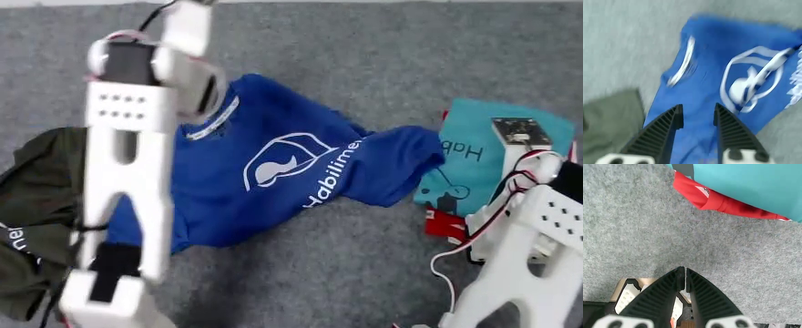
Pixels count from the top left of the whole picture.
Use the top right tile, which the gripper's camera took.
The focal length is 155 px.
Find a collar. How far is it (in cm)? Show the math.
Location: (684, 63)
Edge pixels: (671, 86), (694, 39)
Span in the image = √((694 - 671)² + (86 - 39)²) = 52 px
True span ≈ 7.5 cm
Depth = focal length × true span / span in the image = 155 × 7.5 / 52 = 22.4 cm
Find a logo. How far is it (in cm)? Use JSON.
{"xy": [750, 82], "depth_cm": 21.4}
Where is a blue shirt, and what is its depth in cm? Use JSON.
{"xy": [699, 82], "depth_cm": 22.5}
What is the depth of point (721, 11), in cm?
21.9
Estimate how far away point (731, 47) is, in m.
0.22
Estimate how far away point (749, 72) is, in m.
0.22
